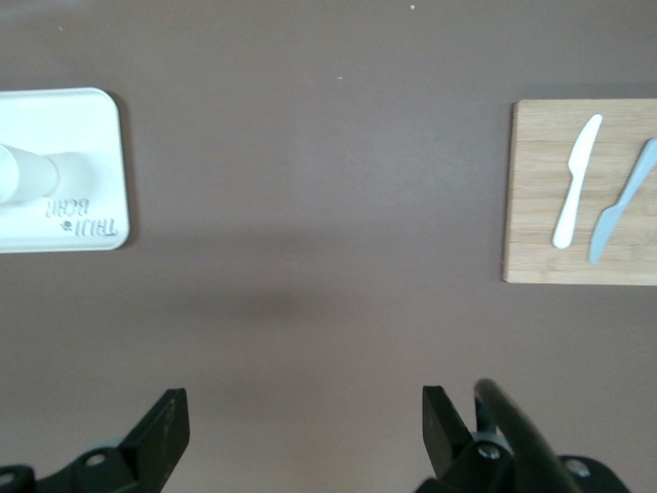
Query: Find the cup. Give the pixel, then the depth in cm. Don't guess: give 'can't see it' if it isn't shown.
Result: (27, 175), 49.4 cm
